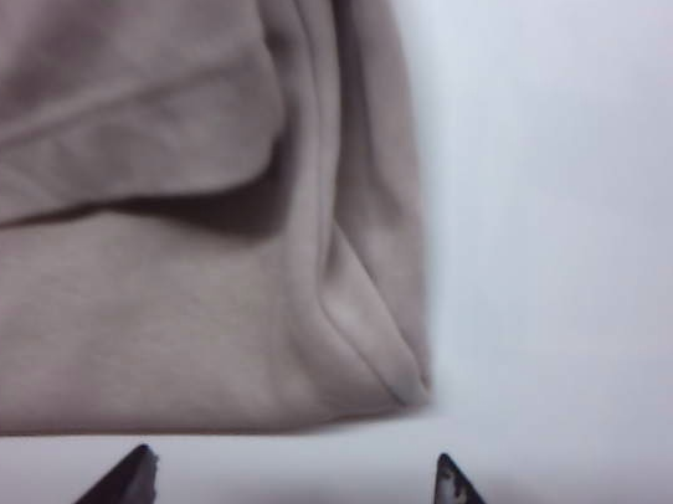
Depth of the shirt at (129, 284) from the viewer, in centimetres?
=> About 15.6 cm.
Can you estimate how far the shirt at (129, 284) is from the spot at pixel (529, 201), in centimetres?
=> About 10.6 cm.
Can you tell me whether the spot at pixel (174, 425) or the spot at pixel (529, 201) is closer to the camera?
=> The spot at pixel (529, 201).
